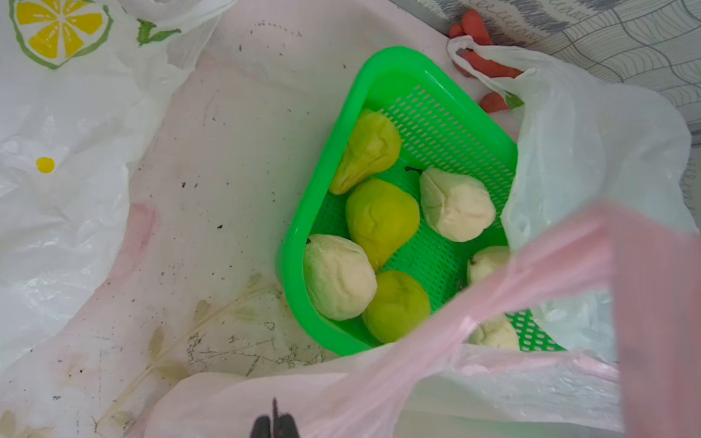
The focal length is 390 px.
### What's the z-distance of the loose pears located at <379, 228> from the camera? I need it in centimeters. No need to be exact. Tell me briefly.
38 cm or so.

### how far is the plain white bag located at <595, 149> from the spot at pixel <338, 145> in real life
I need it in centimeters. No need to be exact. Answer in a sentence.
My estimate is 32 cm.

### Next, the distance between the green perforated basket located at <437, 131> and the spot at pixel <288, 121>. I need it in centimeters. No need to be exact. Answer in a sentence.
It comes to 16 cm.

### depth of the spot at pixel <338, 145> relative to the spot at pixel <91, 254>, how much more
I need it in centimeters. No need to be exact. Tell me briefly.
9 cm, approximately.

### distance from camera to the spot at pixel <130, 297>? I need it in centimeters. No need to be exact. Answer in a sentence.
It's roughly 30 cm from the lens.

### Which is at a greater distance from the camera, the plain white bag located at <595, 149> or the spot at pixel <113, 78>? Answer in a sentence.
The plain white bag located at <595, 149> is deeper.

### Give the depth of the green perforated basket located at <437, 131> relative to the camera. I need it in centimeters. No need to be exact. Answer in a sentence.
Its depth is about 45 cm.

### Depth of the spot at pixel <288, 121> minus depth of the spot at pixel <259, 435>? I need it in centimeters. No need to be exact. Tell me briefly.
Around 32 cm deeper.

